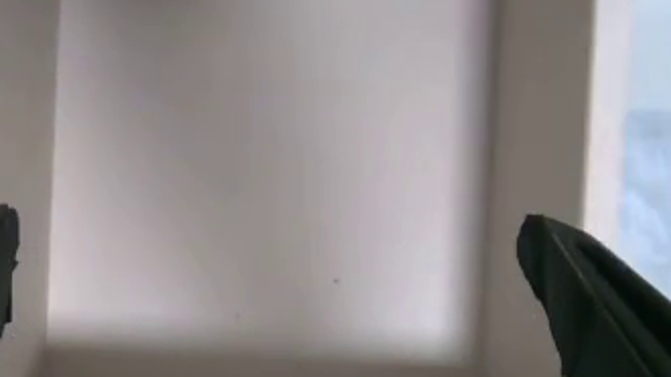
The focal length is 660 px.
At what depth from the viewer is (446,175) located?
0.508m

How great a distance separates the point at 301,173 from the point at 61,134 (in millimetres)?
177

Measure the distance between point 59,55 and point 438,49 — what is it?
0.277 meters

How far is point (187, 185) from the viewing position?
47.6 centimetres

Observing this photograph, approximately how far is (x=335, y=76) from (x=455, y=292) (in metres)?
0.181

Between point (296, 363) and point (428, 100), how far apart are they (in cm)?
21.6

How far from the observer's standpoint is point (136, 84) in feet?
1.565

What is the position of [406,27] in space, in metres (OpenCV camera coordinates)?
(0.049, -0.117, 0.515)

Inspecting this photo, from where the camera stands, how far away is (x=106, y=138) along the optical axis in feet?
1.537

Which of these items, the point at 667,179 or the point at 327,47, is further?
the point at 667,179

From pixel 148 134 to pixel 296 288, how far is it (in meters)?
0.156

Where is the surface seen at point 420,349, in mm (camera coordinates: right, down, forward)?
(60, 118, 490)

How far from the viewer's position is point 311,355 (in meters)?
0.478

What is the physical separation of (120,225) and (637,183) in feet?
2.366

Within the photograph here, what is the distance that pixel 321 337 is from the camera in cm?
48.1

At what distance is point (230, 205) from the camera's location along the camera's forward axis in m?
0.480

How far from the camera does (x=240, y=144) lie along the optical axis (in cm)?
48.6

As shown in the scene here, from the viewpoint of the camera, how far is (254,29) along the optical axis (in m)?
0.498

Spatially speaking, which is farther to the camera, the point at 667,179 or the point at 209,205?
the point at 667,179

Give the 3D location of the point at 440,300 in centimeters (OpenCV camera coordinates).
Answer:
(7.5, 8.3, 49.7)

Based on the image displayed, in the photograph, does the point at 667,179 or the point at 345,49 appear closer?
the point at 345,49
